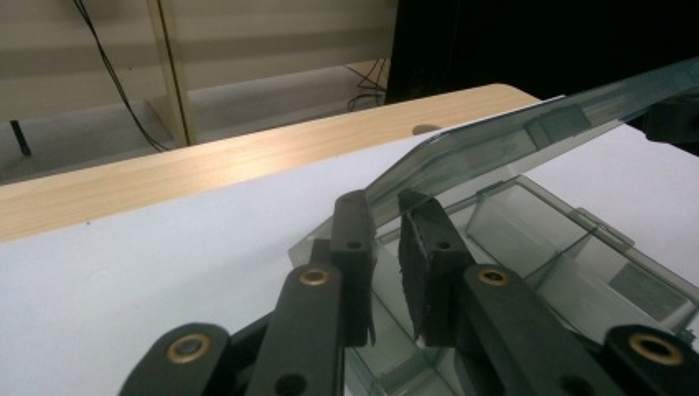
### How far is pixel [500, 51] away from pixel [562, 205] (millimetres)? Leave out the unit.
1115

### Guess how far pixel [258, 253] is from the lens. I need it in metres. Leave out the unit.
0.242

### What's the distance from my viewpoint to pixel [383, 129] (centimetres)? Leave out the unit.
44.0

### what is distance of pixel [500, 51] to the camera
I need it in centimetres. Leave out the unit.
119.6

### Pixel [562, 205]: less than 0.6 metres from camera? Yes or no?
Yes

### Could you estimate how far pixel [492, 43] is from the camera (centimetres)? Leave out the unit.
121.2

